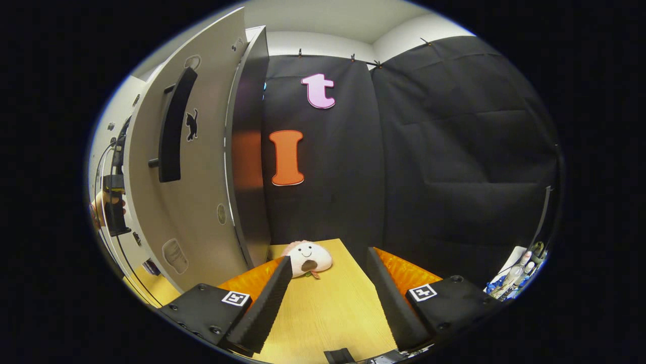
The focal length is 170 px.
How much distance separates the camera from point (245,112)? A rough figure will do. -> 38 cm
Need depth of point (414,97) from the camera. A rough figure will do. -> 70 cm
From the camera's point of view, is point (306,260) more than 20 cm away? (yes/no) -> Yes
